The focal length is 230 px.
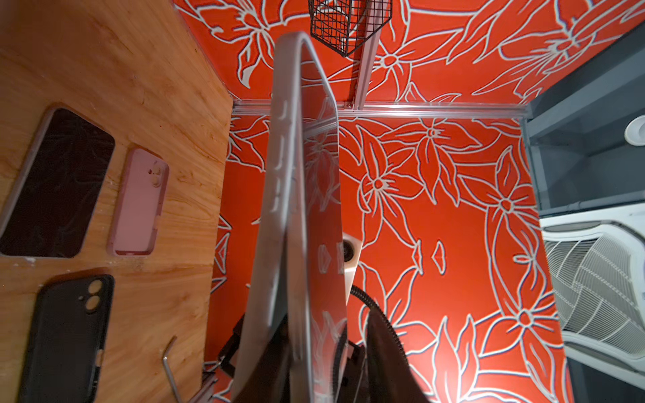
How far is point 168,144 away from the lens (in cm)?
41.5

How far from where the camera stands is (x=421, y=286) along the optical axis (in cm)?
63.9

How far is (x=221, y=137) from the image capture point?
0.614m

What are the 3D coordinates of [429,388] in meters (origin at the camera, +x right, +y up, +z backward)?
(0.263, -0.473, -0.586)

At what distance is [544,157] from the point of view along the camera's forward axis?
7.533ft

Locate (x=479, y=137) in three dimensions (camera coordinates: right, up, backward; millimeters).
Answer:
(494, 172, -737)

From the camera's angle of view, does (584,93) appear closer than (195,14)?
No

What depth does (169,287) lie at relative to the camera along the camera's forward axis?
421 millimetres

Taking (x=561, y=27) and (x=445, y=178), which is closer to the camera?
(x=561, y=27)

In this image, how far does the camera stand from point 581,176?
7.324 feet

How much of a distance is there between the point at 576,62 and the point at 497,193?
0.347m

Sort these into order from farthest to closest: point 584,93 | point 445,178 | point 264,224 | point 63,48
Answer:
point 584,93 → point 445,178 → point 63,48 → point 264,224

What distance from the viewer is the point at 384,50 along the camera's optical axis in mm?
546

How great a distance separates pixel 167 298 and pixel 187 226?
0.128 m

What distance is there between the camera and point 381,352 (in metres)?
0.071

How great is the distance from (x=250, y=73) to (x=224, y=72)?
6.9cm

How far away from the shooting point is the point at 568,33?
0.489m

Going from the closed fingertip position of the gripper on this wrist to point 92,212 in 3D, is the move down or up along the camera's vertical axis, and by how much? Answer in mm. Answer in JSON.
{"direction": "up", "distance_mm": 29}

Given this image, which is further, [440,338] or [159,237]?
[440,338]

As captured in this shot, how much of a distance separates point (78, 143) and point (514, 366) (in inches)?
38.19

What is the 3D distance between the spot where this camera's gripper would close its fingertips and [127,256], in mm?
370

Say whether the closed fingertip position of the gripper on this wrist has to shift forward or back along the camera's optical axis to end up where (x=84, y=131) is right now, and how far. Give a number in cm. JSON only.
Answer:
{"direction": "forward", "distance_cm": 17.0}

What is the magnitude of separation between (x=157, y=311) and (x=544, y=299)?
93.1cm

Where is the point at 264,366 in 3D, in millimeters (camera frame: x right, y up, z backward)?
(-18, -46, -64)

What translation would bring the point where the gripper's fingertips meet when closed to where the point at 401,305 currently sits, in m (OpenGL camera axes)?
(0.206, -0.238, -0.535)

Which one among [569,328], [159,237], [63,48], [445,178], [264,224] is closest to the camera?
[264,224]

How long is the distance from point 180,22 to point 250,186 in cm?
39.8
